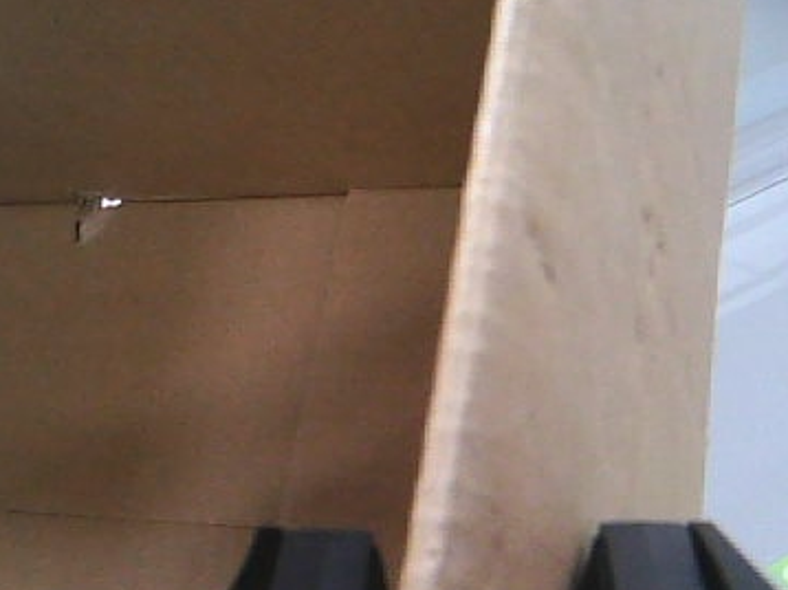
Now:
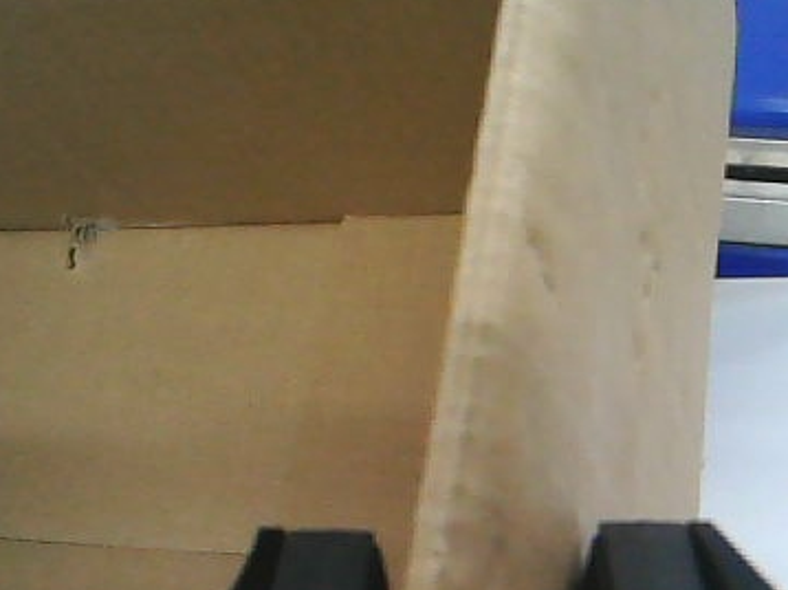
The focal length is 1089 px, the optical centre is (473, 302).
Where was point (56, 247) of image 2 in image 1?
[62, 221]
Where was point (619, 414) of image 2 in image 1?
[629, 402]
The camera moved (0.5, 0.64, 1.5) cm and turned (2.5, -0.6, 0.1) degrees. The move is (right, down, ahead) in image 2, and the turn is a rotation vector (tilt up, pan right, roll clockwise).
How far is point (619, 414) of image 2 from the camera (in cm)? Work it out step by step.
Same point in image 1: (629, 402)
Lens distortion: small
Without the rotation = (629, 402) rotated by (-2.5, 0.6, -0.1) degrees = (642, 450)
Disparity in y = 450 - 414 = 36 px
Pixels from centre = 450 - 302 = 148 px
Depth = (focal length * move down - pixels from centre * move ahead) / disparity = (1089 * 0.64 - 148 * 1.5) / 36 = (696.96 - 222) / 36 = 474.96 / 36 = 13.2 cm
